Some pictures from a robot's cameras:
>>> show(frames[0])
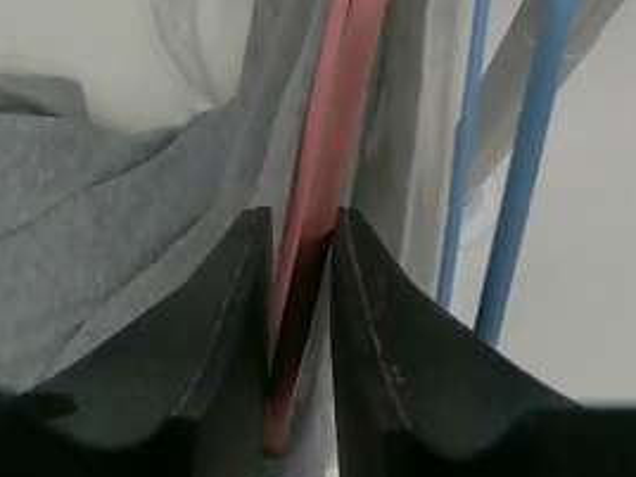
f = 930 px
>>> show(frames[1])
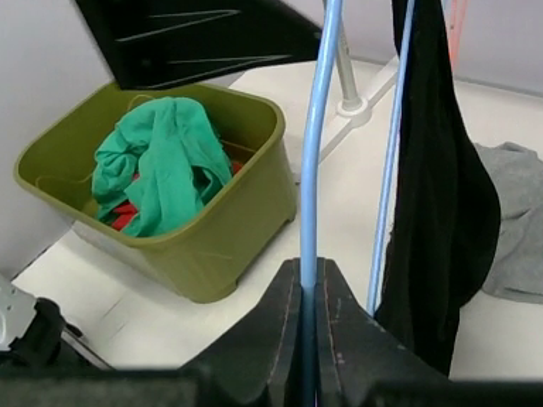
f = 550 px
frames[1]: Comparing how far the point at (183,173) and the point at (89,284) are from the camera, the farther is the point at (89,284).
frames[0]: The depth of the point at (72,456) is 4.4 cm.
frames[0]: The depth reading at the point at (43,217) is 47.1 cm.
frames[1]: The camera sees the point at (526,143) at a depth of 79.5 cm.
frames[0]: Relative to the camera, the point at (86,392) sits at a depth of 7.9 cm.
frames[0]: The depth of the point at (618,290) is 50.5 cm.
